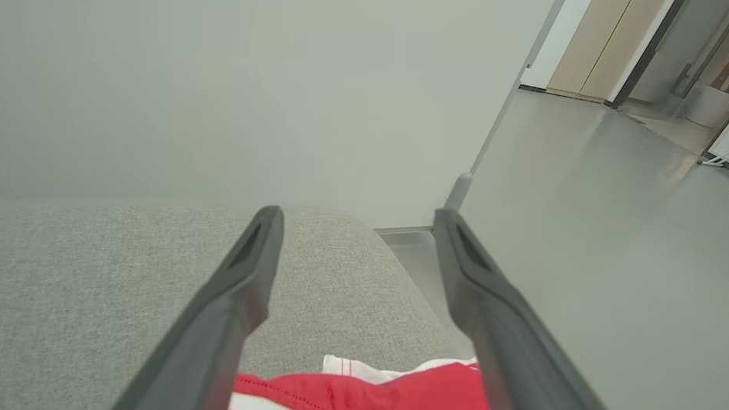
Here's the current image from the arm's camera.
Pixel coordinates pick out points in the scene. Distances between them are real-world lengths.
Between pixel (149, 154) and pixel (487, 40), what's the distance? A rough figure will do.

25 inches.

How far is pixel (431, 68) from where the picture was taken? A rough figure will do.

27 inches.

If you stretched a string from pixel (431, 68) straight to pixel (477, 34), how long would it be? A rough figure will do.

4 inches.

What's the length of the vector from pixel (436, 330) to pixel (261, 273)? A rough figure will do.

11 inches.

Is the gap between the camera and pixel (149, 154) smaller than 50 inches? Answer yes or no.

Yes.

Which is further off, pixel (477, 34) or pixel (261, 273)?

Pixel (477, 34).

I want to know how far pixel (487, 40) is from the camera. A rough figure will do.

28 inches.

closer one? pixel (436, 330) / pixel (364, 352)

Pixel (364, 352).

